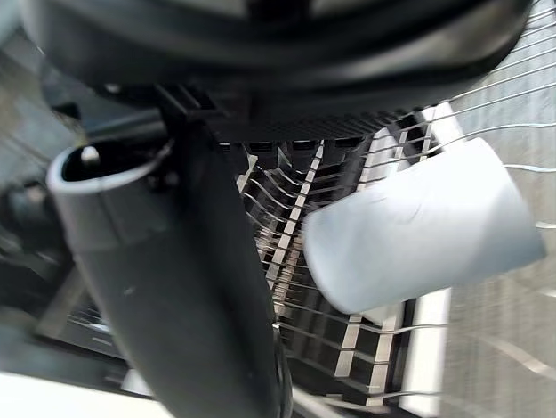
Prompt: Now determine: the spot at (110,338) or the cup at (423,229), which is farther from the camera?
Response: That would be the spot at (110,338).

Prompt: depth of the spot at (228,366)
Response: Maybe 6 cm.

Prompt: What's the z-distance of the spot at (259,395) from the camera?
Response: Roughly 7 cm from the viewpoint.

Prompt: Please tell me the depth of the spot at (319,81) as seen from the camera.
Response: It's about 5 cm away.

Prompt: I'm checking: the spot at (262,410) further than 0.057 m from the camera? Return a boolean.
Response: true

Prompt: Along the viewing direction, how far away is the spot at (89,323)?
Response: 19 cm or so.

